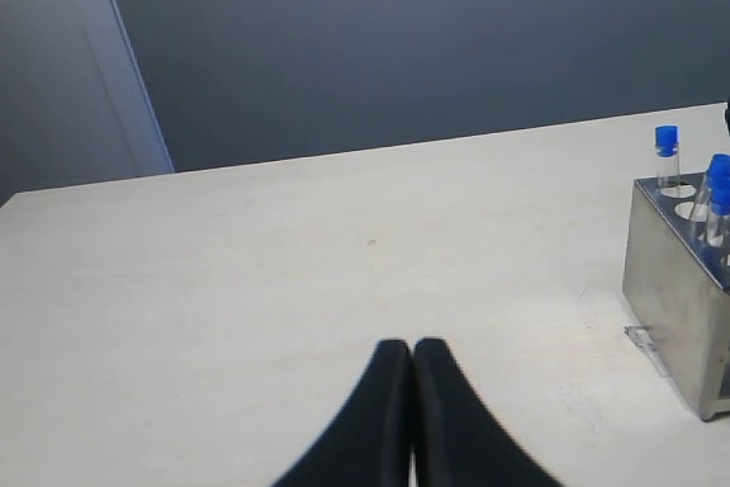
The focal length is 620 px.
> Fingertips: closer than 6 inches to the rack at (672, 288)? Reply YES or NO.
NO.
